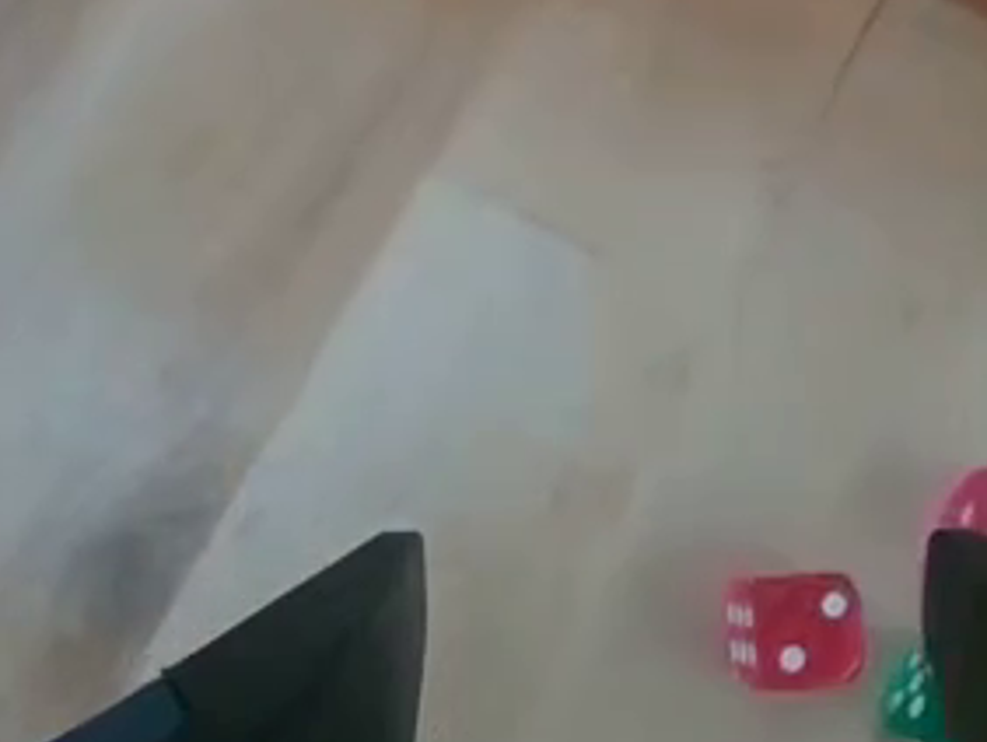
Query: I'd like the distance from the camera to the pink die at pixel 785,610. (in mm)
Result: 137 mm or so.
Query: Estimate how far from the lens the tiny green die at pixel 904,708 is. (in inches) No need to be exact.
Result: It's about 6 in away.
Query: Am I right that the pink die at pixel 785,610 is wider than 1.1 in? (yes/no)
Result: No.
